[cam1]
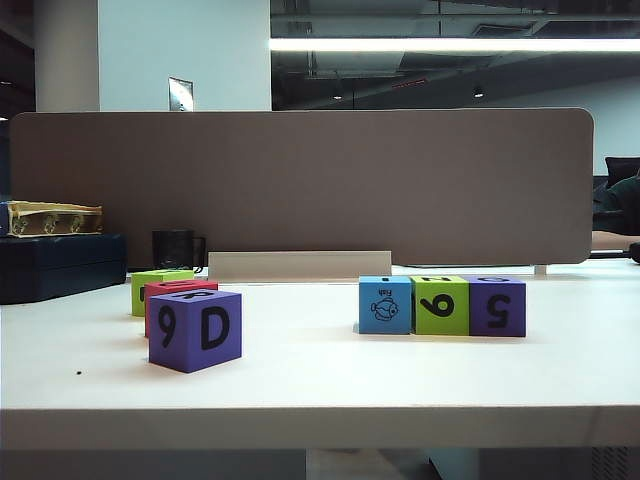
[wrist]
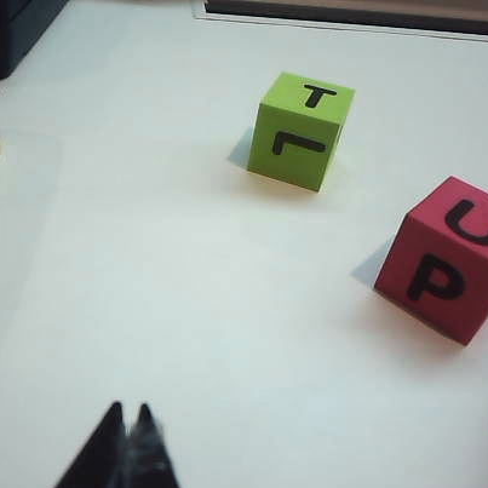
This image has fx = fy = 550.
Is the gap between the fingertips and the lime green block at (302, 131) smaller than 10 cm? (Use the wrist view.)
no

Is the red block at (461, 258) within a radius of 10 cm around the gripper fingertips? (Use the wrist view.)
no

